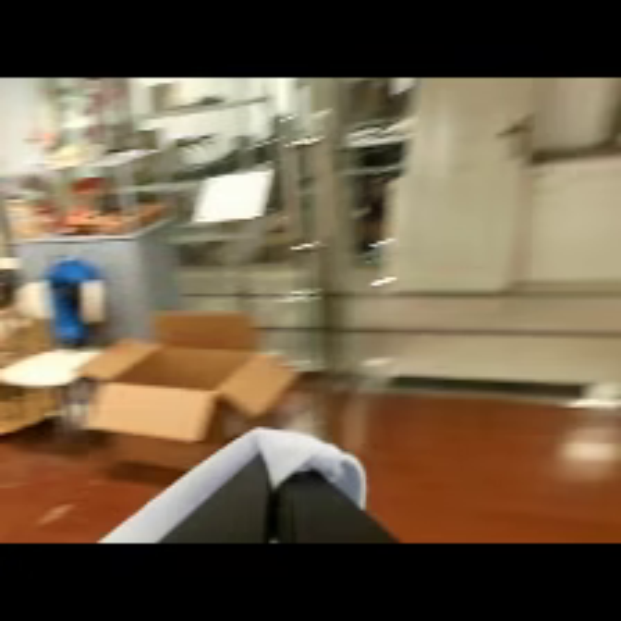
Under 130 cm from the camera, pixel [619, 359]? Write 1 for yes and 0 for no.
0
